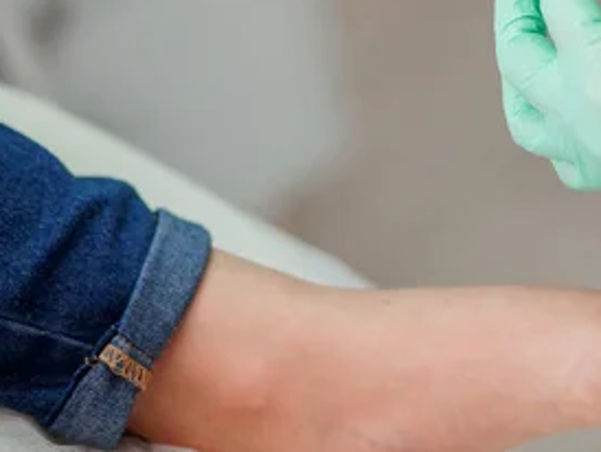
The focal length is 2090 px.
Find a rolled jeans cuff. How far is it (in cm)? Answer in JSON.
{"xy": [134, 339], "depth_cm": 84.8}
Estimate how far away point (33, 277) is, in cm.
82.4
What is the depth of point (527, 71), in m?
0.826
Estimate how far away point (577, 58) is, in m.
0.800
